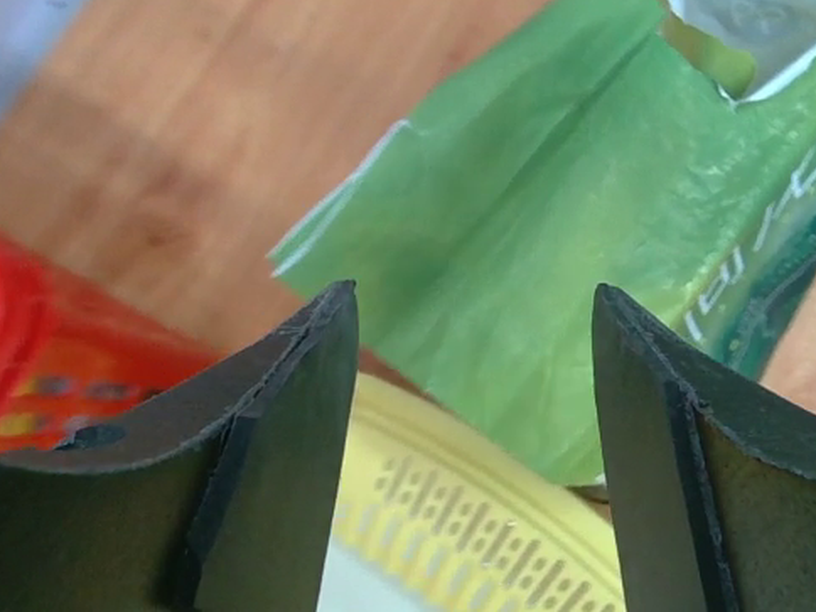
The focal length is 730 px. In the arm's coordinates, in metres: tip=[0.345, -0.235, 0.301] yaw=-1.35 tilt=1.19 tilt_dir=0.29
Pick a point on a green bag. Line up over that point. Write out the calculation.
Green bag: pixel (589, 166)
Where the gripper would land: (507, 334)
Offset right in the image ≈ 0.024 m
Offset up in the image ≈ 0.046 m
Image right, in the arm's axes = (cos(yaw), sin(yaw)) = (cos(-1.35), sin(-1.35)) = (0.219, -0.976)
Image up, in the arm's axes = (-sin(yaw), cos(yaw)) = (0.976, 0.219)
Move = offset right · image right + offset up · image up = 0.024 · (0.219, -0.976) + 0.046 · (0.976, 0.219) = (0.050, -0.013) m
Goal = tip + move = (0.345, -0.235) + (0.050, -0.013) = (0.395, -0.248) m
Length of the move = √(0.050² + (-0.013)²) = 0.052 m
Lined up before the move (within 0.02 m)? 0.052 ≥ 0.02, so no
